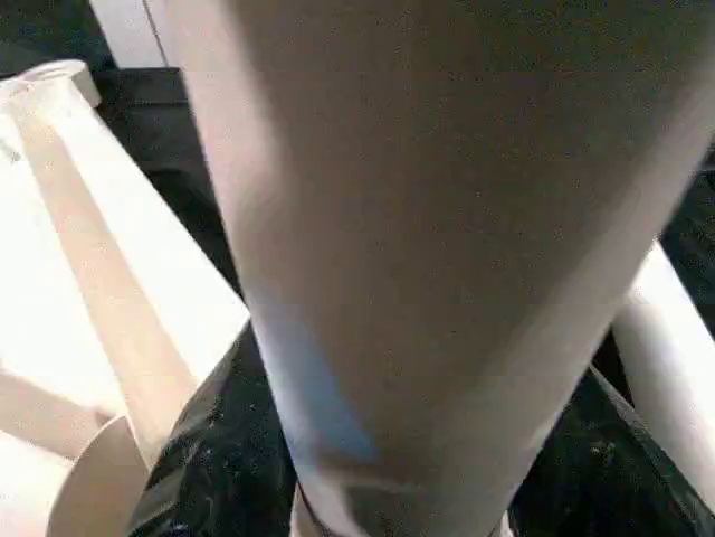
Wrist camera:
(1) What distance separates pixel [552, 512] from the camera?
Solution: 7.6 centimeters
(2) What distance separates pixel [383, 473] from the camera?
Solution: 7.1 centimeters
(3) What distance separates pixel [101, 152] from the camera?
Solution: 26.5 centimeters
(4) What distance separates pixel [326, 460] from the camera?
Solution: 7.3 centimeters
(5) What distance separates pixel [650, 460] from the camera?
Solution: 6.2 centimeters
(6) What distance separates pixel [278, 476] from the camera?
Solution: 7.8 centimeters
